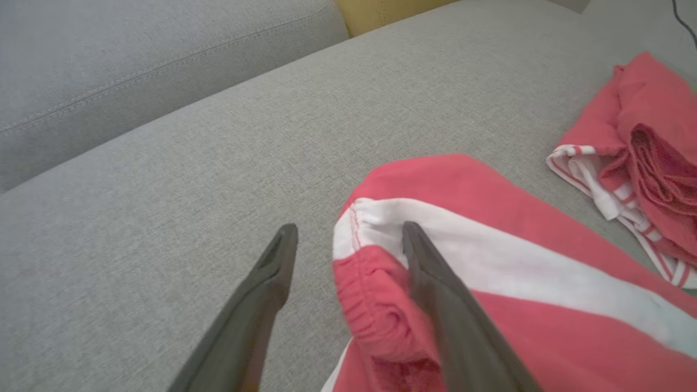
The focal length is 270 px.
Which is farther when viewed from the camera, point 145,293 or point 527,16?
point 527,16

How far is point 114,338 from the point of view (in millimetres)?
131

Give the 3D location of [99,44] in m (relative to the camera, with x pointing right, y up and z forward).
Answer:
(-0.304, 0.176, 0.310)

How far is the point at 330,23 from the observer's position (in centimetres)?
41.4

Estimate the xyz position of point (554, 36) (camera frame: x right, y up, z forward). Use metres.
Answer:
(0.274, 0.201, 0.338)

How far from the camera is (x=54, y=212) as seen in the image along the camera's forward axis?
0.564ft

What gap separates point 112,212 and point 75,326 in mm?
70

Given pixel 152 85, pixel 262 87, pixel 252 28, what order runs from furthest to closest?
pixel 252 28, pixel 152 85, pixel 262 87

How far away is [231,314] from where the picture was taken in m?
0.064

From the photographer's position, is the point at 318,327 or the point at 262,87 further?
the point at 262,87

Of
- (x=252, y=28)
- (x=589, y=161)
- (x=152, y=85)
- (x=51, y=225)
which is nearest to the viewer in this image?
(x=51, y=225)

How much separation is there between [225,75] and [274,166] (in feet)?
0.756

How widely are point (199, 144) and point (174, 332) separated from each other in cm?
13.4

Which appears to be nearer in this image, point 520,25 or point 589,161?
point 589,161

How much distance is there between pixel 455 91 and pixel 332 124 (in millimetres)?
126

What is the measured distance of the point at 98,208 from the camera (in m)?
0.173

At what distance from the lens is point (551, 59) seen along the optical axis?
0.983ft

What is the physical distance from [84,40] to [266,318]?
443mm

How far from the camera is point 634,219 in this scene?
0.589 ft

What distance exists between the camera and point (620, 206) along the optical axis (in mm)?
182

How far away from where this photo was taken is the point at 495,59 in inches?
11.48

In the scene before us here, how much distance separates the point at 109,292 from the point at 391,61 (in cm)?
29.5

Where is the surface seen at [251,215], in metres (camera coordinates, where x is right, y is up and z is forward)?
(-0.061, -0.018, 0.171)
